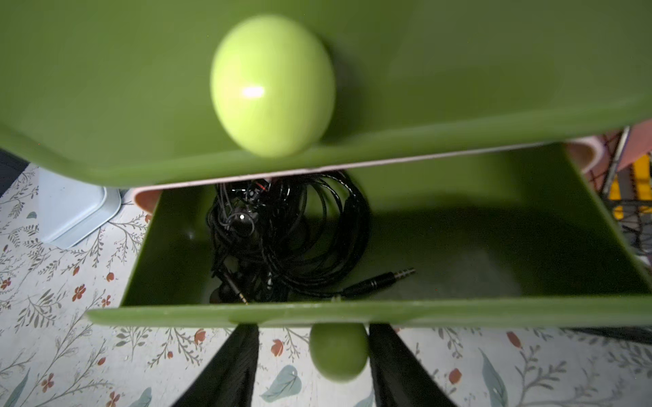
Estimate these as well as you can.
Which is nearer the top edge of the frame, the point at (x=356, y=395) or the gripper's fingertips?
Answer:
The gripper's fingertips
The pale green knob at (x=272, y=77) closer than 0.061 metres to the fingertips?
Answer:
No
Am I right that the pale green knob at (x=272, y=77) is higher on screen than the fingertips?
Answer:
Yes
